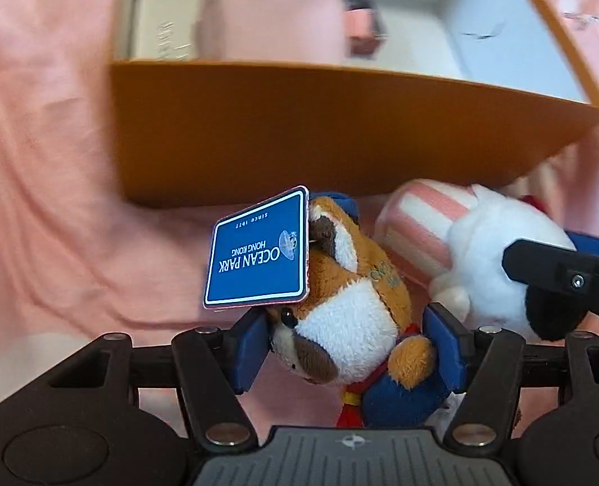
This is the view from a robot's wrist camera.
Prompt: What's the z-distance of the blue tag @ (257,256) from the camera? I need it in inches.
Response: 5.5 in.

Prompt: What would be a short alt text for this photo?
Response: Gripper at a tagged brown-and-white plush toy

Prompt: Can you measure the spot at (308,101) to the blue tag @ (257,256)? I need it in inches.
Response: 2.5 in.

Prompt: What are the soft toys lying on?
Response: The soft toys are lying on a pink cloth.

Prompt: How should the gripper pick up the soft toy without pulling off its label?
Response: Squeeze its body gently, avoiding the label

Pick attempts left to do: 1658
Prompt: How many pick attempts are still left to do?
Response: There are 1658 pick attempts left to do.

